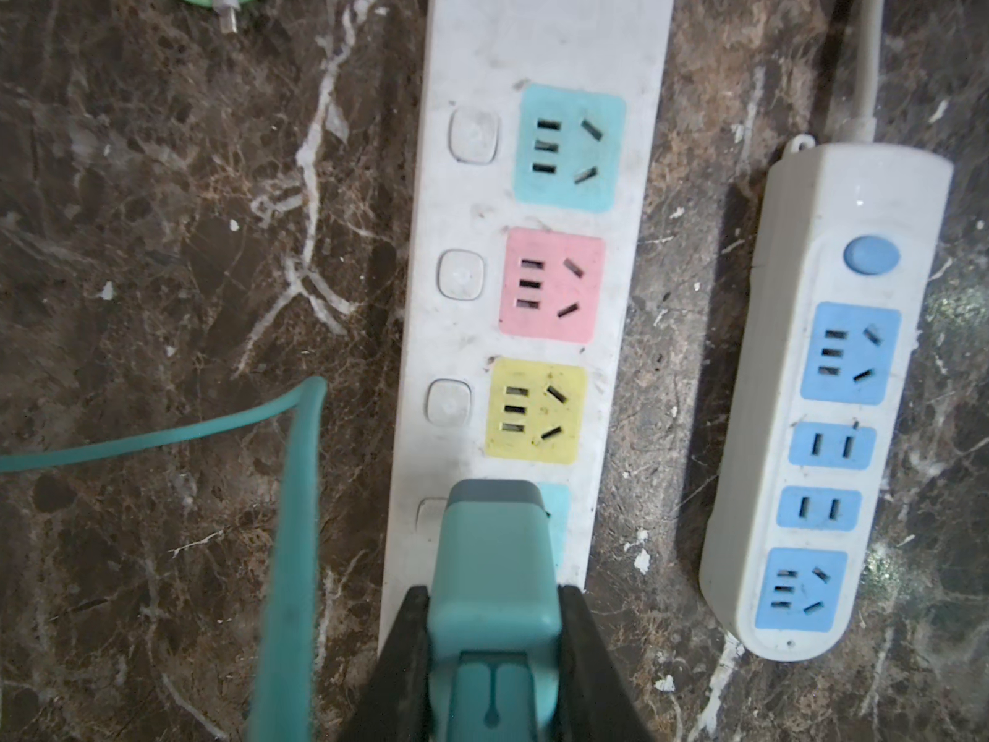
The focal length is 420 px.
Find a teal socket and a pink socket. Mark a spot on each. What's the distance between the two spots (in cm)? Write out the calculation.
Teal socket: pixel (569, 147), depth ~ 13.7 cm
Pink socket: pixel (549, 286), depth ~ 14.3 cm
Difference in the image plane ~ 4.2 cm
Depth difference = 14.3 - 13.7 = 0.6 cm
Distance = sqrt(difference in the image plane**2 + depth difference**2) = sqrt(4.2**2 + 0.6**2) = 4.2 cm
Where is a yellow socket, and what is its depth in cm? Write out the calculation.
Location: (536, 412)
Opposite edges: (530, 460), (541, 362)
Apparent size = sqrt((541 - 530)**2 + (460 - 362)**2) = 99 px
Physical size ~ 3.4 cm
Depth = focal length * physical size / apparent size = 420 * 3.4 / 99 = 14.4 cm
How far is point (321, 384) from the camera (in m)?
0.172
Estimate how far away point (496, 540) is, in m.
0.092
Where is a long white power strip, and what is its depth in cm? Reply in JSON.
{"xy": [546, 45], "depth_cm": 13.2}
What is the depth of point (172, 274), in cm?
16.6
